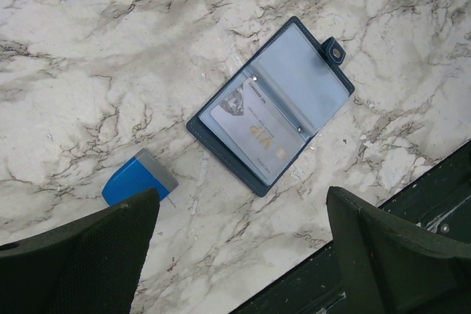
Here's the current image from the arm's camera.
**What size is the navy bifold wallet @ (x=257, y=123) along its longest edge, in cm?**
16.4 cm

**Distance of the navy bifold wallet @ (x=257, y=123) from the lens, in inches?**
10.9 in

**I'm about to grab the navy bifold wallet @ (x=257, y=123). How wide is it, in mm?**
99 mm

